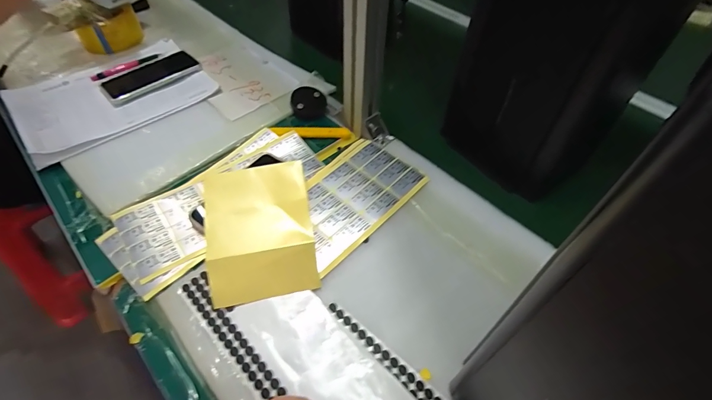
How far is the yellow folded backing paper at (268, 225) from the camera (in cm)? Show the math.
Edge pixels: (246, 168), (268, 298)
True size: about 15.3 cm
Apparent size = sqrt((268 - 246)^2 + (298 - 168)^2) = 132 px
Focal length: about 380 px
Distance from the camera = focal length * true size / apparent size = 380 * 15.3 / 132 = 44.0 cm
